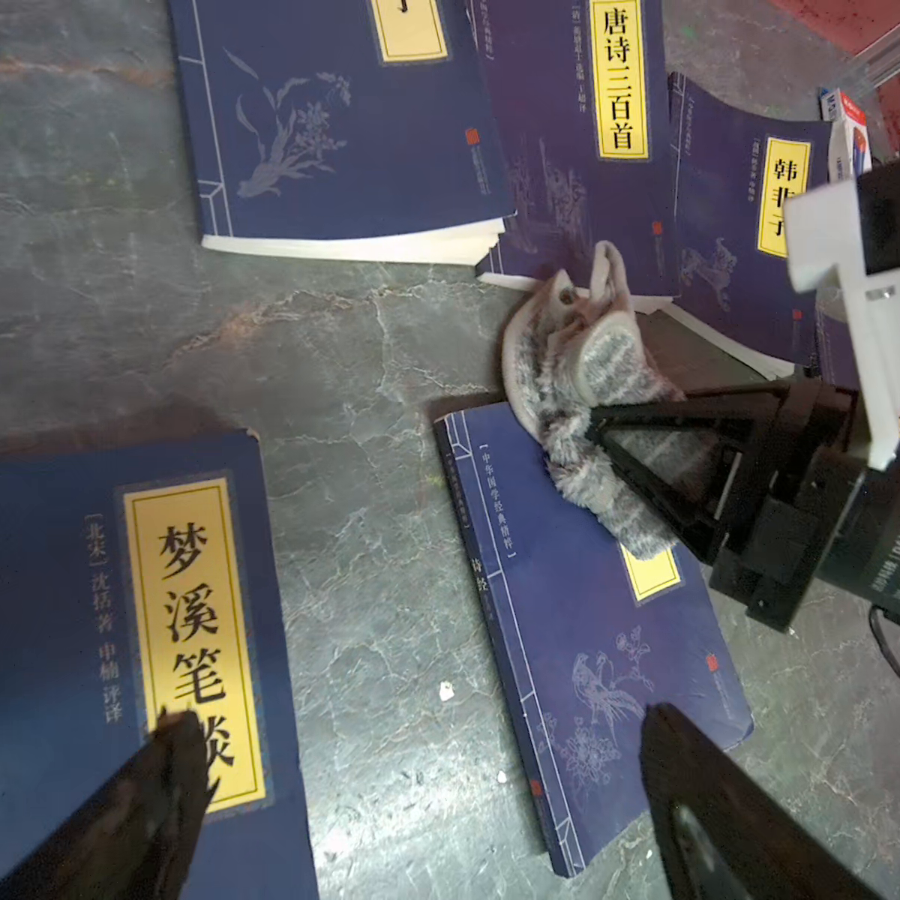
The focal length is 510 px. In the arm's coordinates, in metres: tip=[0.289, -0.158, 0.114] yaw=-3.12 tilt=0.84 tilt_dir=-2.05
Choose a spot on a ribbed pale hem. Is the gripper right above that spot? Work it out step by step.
Ribbed pale hem: pixel (577, 365)
Going straight down, the gripper lands at: (293, 659)
Error right in the image: about 0.109 m
Error up in the image: about 0.112 m
Image right, in the arm's axes = (cos(yaw), sin(yaw)) = (cos(-3.12), sin(-3.12)) = (-1.000, -0.022)
Image up, in the arm's axes = (-sin(yaw), cos(yaw)) = (0.022, -1.000)
Move = error right * image right + error up * image up = 0.109 * (-1.000, -0.022) + 0.112 * (0.022, -1.000) = (-0.107, -0.114) m
Goal = tip + move = (0.289, -0.158) + (-0.107, -0.114) = (0.182, -0.272) m
Length of the move = sqrt((-0.107)^2 + (-0.114)^2) = 0.156 m
Lined up (within 0.02 m)? 0.156 >= 0.02, so no
